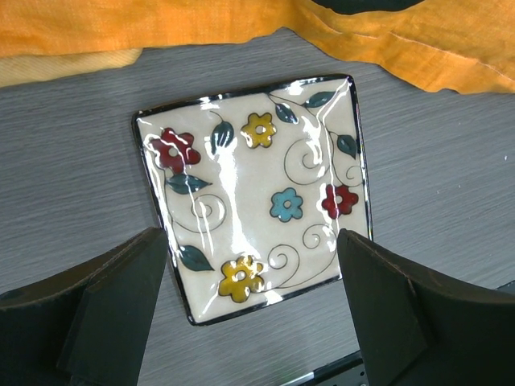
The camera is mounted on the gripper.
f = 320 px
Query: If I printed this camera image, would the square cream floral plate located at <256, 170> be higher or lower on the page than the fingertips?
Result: higher
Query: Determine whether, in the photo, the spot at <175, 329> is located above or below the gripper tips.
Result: below
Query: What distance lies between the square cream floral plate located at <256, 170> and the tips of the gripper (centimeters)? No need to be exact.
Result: 16
